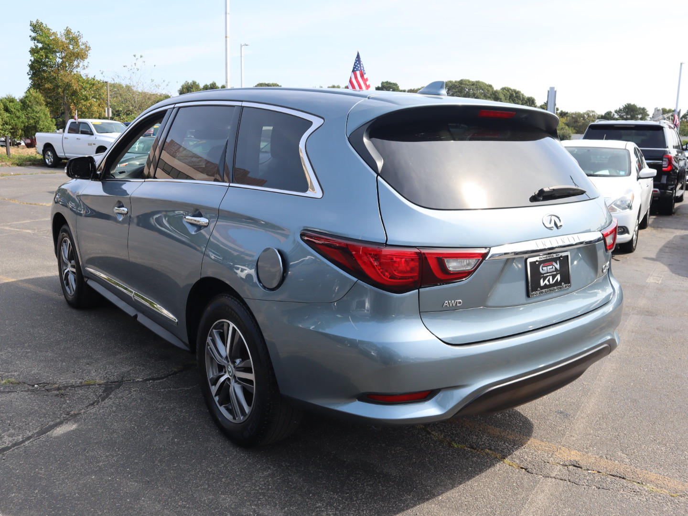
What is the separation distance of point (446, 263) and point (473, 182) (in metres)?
0.45

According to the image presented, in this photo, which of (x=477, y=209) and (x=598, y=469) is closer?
(x=477, y=209)

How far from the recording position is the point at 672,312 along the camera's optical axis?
573 centimetres

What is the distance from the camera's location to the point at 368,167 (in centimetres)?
246

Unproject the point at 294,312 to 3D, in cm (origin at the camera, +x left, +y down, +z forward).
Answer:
(21, 23, 252)

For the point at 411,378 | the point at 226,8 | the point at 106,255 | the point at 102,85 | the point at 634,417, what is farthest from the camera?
the point at 102,85

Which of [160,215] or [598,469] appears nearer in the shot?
[598,469]

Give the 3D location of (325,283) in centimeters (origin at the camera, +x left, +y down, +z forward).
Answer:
(8, 10, 241)

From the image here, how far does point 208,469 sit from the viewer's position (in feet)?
9.40

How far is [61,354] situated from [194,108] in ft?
6.75

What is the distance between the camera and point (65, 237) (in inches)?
210

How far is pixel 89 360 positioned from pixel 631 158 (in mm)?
8483

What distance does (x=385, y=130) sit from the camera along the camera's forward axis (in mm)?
2576

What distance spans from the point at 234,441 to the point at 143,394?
36.7 inches

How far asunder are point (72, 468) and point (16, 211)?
35.2 ft

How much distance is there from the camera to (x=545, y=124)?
10.4ft

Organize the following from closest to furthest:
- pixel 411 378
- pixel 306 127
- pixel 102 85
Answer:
pixel 411 378, pixel 306 127, pixel 102 85

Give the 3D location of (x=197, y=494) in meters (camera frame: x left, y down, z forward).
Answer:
(0.66, 1.06, 2.67)

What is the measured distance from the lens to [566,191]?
2.89 meters

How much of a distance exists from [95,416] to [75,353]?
43.2 inches

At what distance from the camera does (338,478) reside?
281 cm

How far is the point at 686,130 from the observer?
75.1 metres

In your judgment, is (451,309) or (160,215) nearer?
(451,309)
